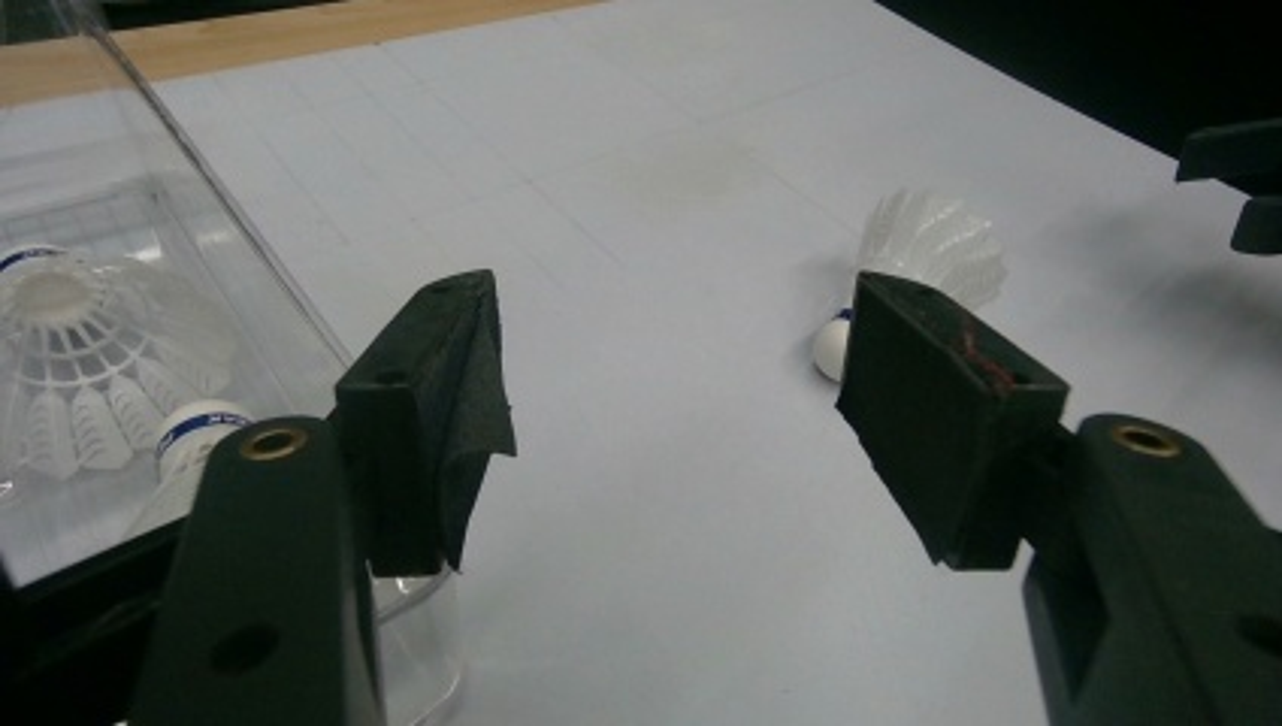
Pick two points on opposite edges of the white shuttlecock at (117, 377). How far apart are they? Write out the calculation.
True span ~ 6.3 cm
Opposite edges: (117, 261), (117, 467)
Span in the image = 467 - 261 = 206 px
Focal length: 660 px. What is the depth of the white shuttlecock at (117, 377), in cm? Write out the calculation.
Distance from the camera = focal length * true span / span in the image = 660 * 6.3 / 206 = 20.2 cm
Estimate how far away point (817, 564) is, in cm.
21.0
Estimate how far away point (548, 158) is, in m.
0.33
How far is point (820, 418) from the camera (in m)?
0.25
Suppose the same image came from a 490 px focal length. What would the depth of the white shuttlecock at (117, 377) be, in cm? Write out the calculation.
Distance from the camera = focal length * true span / span in the image = 490 * 6.3 / 206 = 15.0 cm
